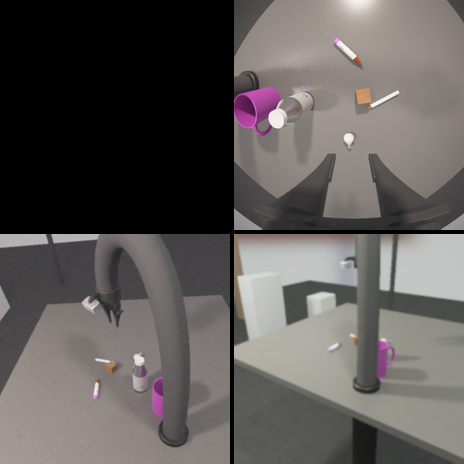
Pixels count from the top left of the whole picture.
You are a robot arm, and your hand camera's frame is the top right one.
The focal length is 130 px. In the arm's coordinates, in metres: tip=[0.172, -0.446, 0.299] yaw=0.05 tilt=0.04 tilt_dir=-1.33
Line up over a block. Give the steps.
Block: pixel (363, 96)
Going straight down, the gripper lands at: (351, 102)
Gap right in the image ≈ 0.027 m
Gap up in the image ≈ 0.022 m
Image right, in the arm's axes = (cos(yaw), sin(yaw)) = (cos(0.05), sin(0.05)) = (0.999, 0.050)
Image up, in the arm's axes = (-sin(yaw), cos(yaw)) = (-0.050, 0.999)
Move = gap right × image right + gap up × image up = 0.027 × (0.999, 0.050) + 0.022 × (-0.050, 0.999) = (0.026, 0.023) m
New position = tip + move = (0.172, -0.446) + (0.026, 0.023) = (0.198, -0.423) m
Length of the move = √(0.026² + 0.023²) = 0.035 m
Already lined up (within 0.02 m)? 0.035 ≥ 0.02, so no
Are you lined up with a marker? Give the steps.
Marker: pixel (347, 51)
Going straight down, the gripper lands at: (351, 102)
Gap right in the image ≈ -0.010 m
Gap up in the image ≈ 0.125 m
Image right, in the arm's axes = (cos(yaw), sin(yaw)) = (cos(0.05), sin(0.05)) = (0.999, 0.050)
Image up, in the arm's axes = (-sin(yaw), cos(yaw)) = (-0.050, 0.999)
Move = gap right × image right + gap up × image up = -0.010 × (0.999, 0.050) + 0.125 × (-0.050, 0.999) = (-0.016, 0.124) m
New position = tip + move = (0.172, -0.446) + (-0.016, 0.124) = (0.156, -0.322) m
Length of the move = √((-0.016)² + 0.124²) = 0.125 m
Lined up (within 0.02 m)? 0.125 ≥ 0.02, so no
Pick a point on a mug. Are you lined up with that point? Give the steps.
Mug: pixel (261, 104)
Going straight down, the gripper lands at: (351, 102)
Gap right in the image ≈ -0.195 m
Gap up in the image ≈ 0.018 m
Image right, in the arm's axes = (cos(yaw), sin(yaw)) = (cos(0.05), sin(0.05)) = (0.999, 0.050)
Image up, in the arm's axes = (-sin(yaw), cos(yaw)) = (-0.050, 0.999)
Move = gap right × image right + gap up × image up = -0.195 × (0.999, 0.050) + 0.018 × (-0.050, 0.999) = (-0.196, 0.008) m
New position = tip + move = (0.172, -0.446) + (-0.196, 0.008) = (-0.024, -0.438) m
Length of the move = √((-0.196)² + 0.008²) = 0.196 m
Lined up (within 0.02 m)? 0.196 ≥ 0.02, so no
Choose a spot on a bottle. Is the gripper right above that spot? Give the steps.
Bottle: pixel (291, 109)
Going straight down, the gripper lands at: (351, 102)
Gap right in the image ≈ -0.103 m
Gap up in the image ≈ 0.014 m, after correcting for the viewing angle (in raw pixels, the point is below the landing spot)
Image right, in the arm's axes = (cos(yaw), sin(yaw)) = (cos(0.05), sin(0.05)) = (0.999, 0.050)
Image up, in the arm's axes = (-sin(yaw), cos(yaw)) = (-0.050, 0.999)
Move = gap right × image right + gap up × image up = -0.103 × (0.999, 0.050) + 0.014 × (-0.050, 0.999) = (-0.104, 0.009) m
New position = tip + move = (0.172, -0.446) + (-0.104, 0.009) = (0.068, -0.437) m
Length of the move = √((-0.104)² + 0.009²) = 0.104 m
Lined up (within 0.02 m)? 0.104 ≥ 0.02, so no
